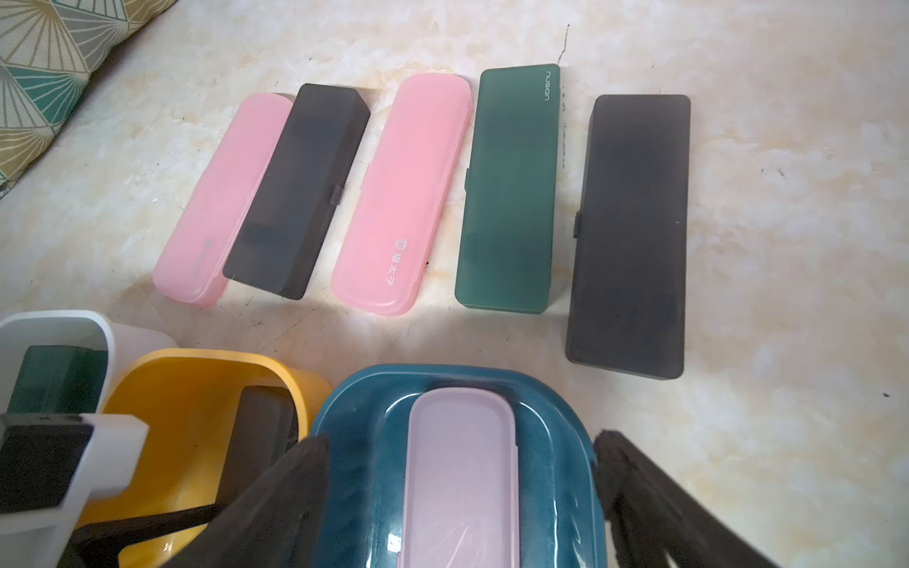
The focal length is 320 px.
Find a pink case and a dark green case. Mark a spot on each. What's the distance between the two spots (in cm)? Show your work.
Pink case: at (386, 247), depth ~ 27.6 cm
Dark green case: at (506, 235), depth ~ 25.1 cm
Offset in the image plane ~ 10.0 cm
Depth offset = 27.6 - 25.1 = 2.5 cm
Straight-line distance = sqrt(offset in the image plane**2 + depth offset**2) = sqrt(10.0**2 + 2.5**2) = 10.3 cm
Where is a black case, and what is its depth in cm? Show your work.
Pixel: (272, 255)
Edge pixels: (260, 289), (337, 87)
Size in pixels = sqrt((337 - 260)**2 + (289 - 87)**2) = 216 px
Actual size ~ 20.3 cm
Depth = focal length * actual size / size in pixels = 320 * 20.3 / 216 = 30.1 cm
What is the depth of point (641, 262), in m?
0.223
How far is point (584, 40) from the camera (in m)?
0.313
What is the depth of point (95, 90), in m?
0.463
